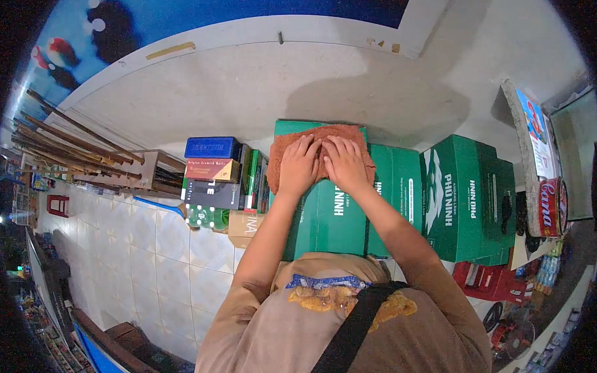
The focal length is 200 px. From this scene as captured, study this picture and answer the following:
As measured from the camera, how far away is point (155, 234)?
143.0 cm

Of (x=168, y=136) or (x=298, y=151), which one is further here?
(x=168, y=136)

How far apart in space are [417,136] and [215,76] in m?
0.567

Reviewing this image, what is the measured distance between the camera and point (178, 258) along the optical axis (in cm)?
135.6

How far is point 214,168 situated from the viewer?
65.5cm

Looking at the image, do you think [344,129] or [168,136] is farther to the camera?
[168,136]

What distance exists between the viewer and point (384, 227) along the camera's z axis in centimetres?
38.2

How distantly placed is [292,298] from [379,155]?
543mm

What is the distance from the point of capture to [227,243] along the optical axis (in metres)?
1.455

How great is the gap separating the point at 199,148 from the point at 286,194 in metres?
0.446

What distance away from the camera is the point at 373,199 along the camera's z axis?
16.66 inches

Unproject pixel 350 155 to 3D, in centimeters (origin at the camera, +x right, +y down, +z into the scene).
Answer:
(12.5, -7.4, 46.7)

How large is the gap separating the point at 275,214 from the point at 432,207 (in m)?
0.501

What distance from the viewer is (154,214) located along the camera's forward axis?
145.3cm

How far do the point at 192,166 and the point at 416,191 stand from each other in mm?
802

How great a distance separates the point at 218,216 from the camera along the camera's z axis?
1.122 metres

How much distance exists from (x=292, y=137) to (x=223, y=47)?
295 mm

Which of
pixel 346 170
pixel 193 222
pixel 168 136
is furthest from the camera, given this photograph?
pixel 193 222

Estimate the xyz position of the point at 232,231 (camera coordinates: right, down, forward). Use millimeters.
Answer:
(-383, 256, 1092)

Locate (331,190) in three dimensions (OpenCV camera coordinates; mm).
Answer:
(83, 11, 502)

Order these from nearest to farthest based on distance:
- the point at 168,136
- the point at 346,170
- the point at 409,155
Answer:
the point at 346,170
the point at 409,155
the point at 168,136

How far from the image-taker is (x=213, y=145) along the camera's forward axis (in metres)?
0.685

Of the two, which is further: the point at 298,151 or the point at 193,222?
the point at 193,222
